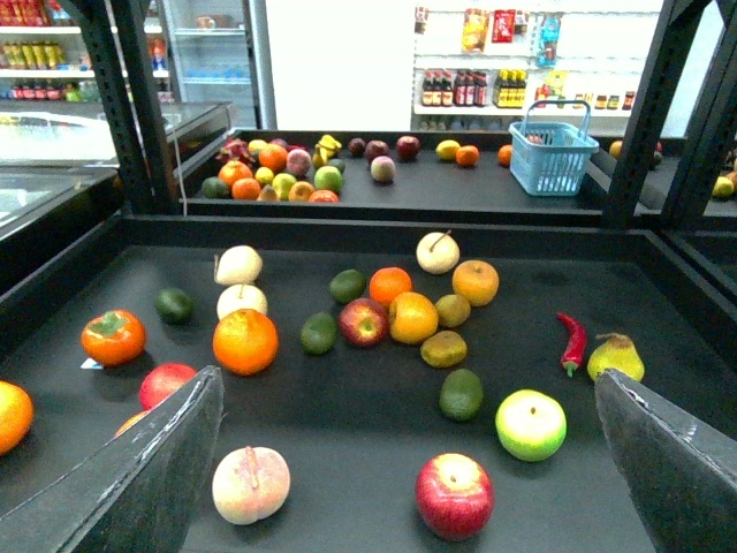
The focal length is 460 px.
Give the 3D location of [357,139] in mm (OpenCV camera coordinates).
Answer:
(-43, -550, 1773)

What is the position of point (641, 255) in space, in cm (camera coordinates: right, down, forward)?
(59.2, -5.8, 98.6)

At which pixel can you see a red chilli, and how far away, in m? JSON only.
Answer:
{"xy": [572, 341], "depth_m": 0.739}

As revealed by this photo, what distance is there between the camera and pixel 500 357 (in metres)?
0.741

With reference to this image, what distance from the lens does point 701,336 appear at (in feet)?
2.599

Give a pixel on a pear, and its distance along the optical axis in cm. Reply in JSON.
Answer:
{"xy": [616, 356], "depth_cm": 65.9}

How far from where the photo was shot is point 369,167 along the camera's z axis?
1.632m

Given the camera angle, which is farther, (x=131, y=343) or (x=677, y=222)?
(x=677, y=222)

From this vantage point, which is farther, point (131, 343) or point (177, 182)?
point (177, 182)

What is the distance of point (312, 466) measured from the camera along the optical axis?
0.570 meters

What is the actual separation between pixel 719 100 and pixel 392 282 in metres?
0.741

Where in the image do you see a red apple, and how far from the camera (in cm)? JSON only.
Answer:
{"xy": [455, 494], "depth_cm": 47.2}

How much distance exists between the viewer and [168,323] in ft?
2.684

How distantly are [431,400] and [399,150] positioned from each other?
123.1 centimetres

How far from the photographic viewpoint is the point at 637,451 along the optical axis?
0.087 m

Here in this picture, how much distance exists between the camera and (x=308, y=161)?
1.588 m

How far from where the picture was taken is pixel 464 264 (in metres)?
0.890

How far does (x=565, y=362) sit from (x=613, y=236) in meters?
0.438

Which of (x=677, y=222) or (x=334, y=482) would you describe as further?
(x=677, y=222)

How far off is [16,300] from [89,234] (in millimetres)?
244
